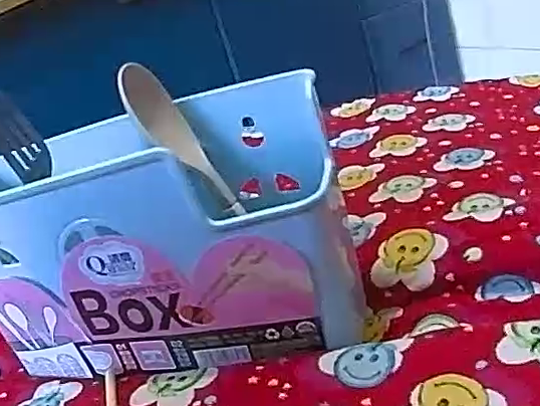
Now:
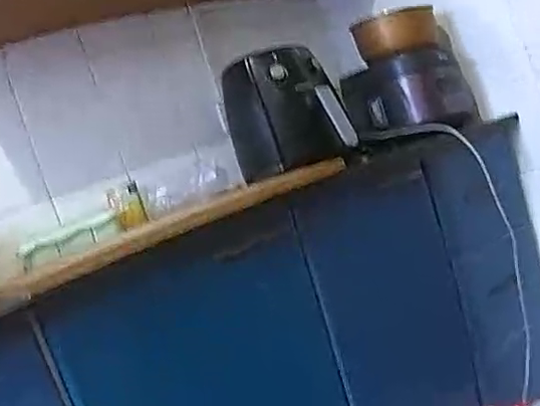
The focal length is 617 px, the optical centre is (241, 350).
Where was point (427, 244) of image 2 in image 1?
[335, 1]
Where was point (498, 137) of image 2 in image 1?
out of view
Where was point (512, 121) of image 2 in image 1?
out of view
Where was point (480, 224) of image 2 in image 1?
out of view
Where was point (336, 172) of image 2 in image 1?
out of view
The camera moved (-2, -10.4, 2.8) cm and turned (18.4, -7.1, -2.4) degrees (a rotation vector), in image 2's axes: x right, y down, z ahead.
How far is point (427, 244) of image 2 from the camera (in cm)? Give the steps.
Match in image 1: (335, 1)
Lens distortion: too large to triangulate
Estimated depth ≈ 122.3 cm
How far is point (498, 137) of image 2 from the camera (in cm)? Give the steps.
Match in image 1: out of view, so can't triangulate
Estimated depth ≈ 136.6 cm
